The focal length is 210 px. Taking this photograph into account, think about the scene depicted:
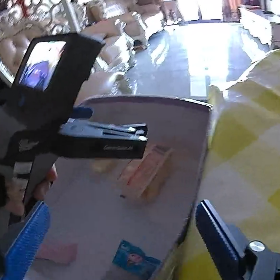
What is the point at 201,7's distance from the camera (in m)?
4.005

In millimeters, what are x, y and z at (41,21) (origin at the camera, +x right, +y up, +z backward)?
(-768, 967, -1353)

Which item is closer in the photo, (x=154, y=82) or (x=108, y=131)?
(x=108, y=131)

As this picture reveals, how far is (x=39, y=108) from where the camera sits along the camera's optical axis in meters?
0.144

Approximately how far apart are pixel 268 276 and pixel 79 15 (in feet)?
10.085

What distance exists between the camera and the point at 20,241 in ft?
0.234

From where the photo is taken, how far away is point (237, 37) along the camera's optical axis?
310.1cm

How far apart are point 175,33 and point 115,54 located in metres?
2.316

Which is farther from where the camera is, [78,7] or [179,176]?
[78,7]

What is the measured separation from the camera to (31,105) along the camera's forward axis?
0.494 ft

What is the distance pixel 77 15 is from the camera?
2.328 meters

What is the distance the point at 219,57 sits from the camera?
2496 millimetres

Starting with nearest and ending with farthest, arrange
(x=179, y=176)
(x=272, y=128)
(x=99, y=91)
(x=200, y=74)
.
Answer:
(x=272, y=128) < (x=179, y=176) < (x=99, y=91) < (x=200, y=74)

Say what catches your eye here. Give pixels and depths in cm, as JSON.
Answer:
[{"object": "blue packet", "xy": [136, 263], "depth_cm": 24.2}]

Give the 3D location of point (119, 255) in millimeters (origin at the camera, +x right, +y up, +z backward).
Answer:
(-26, -158, -255)

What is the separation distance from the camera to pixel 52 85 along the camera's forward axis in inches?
5.54

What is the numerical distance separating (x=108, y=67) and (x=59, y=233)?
198.6cm

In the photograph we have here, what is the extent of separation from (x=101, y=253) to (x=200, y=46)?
3.326 metres
